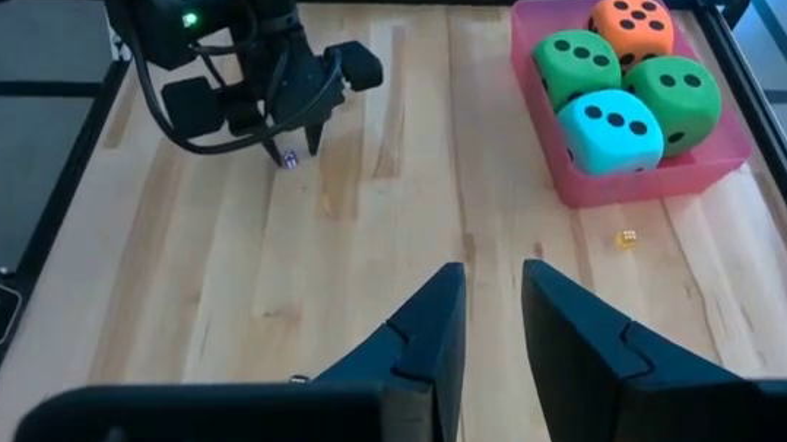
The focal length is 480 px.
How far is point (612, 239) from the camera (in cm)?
46.9
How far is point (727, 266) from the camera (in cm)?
46.2
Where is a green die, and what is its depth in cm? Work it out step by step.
Location: (669, 80)
Opposite edges: (656, 59), (703, 139)
Size in pixels = sqrt((703 - 656)^2 + (139 - 59)^2) = 93 px
True size: about 9.6 cm
Distance from the camera = focal length * true size / size in pixels = 480 * 9.6 / 93 = 49.5 cm
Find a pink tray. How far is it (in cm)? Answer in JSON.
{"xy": [691, 171], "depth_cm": 44.9}
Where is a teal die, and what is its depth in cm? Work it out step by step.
Location: (613, 136)
Opposite edges: (567, 143), (657, 123)
Size in pixels = sqrt((657 - 567)^2 + (143 - 123)^2) = 92 px
True size: about 8.5 cm
Distance from the camera = focal length * true size / size in pixels = 480 * 8.5 / 92 = 44.3 cm
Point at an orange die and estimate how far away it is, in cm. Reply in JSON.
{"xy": [630, 19], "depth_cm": 51.4}
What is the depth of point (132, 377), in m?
0.375
